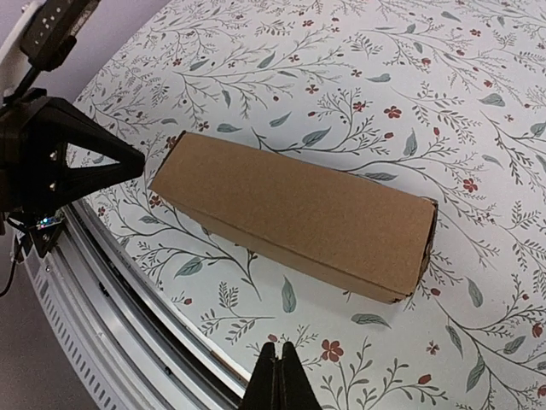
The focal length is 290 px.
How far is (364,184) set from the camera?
153mm

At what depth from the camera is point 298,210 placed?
15.7cm

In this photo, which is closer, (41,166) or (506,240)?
(41,166)

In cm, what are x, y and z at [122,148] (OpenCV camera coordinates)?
(-9.9, -3.6, 17.0)

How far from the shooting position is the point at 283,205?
160 mm

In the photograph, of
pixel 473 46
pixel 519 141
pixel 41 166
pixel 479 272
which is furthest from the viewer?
pixel 473 46

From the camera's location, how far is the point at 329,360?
204 millimetres

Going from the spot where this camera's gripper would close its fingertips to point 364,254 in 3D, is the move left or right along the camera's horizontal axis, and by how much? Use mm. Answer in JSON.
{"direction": "right", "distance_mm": 44}

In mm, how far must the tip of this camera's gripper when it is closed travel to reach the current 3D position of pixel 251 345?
149

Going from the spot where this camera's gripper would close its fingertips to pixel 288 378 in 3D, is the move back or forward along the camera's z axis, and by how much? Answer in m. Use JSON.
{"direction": "back", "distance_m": 0.022}

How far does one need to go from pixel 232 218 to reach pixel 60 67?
22.94 inches

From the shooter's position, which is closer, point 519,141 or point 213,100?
point 519,141

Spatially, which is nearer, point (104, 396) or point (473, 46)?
point (104, 396)

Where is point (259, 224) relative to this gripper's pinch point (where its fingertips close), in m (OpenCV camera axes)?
(-0.009, -0.041, 0.067)

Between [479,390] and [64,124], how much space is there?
345 millimetres

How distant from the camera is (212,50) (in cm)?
38.8

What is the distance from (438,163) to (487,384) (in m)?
0.20

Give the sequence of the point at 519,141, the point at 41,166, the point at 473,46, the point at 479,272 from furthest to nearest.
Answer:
the point at 473,46, the point at 519,141, the point at 479,272, the point at 41,166

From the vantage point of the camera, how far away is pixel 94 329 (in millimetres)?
271

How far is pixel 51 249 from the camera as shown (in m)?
0.34

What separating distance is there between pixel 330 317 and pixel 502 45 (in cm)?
39.0

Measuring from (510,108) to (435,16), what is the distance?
175 mm

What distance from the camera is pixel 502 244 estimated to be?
0.633 ft

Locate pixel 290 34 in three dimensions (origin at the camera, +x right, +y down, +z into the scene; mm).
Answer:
(22, -232, 354)

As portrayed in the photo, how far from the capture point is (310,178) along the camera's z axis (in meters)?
0.16

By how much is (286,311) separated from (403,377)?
0.364 feet

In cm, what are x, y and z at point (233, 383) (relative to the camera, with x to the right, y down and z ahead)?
(-3.7, 16.4, 22.8)
